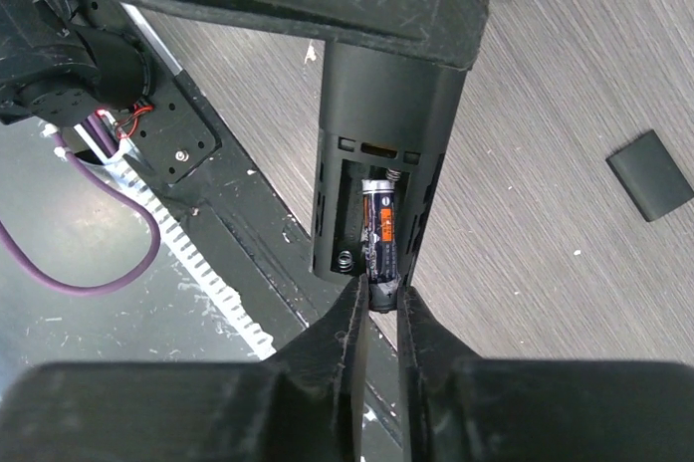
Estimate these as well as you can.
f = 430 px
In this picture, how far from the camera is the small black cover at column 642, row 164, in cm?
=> Its depth is about 33.0 cm.
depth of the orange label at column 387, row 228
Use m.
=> 0.141 m or so.
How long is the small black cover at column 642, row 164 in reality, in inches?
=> It comes to about 2.4 in.
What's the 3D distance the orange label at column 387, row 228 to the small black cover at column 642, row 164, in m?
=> Close to 0.277 m.
